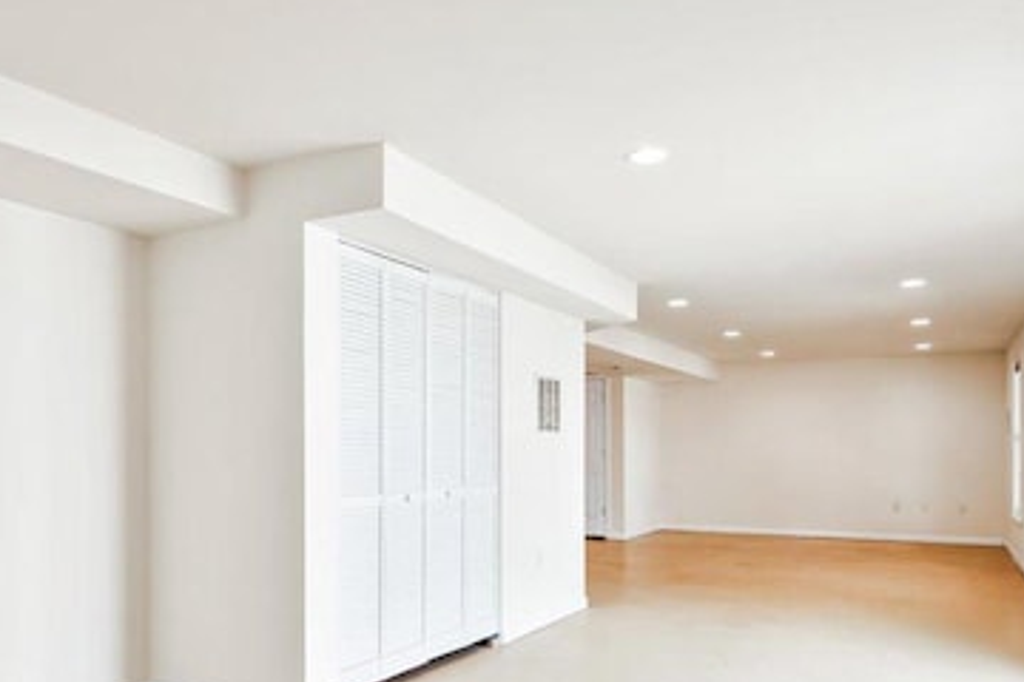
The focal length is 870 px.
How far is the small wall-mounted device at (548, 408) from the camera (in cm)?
607.4
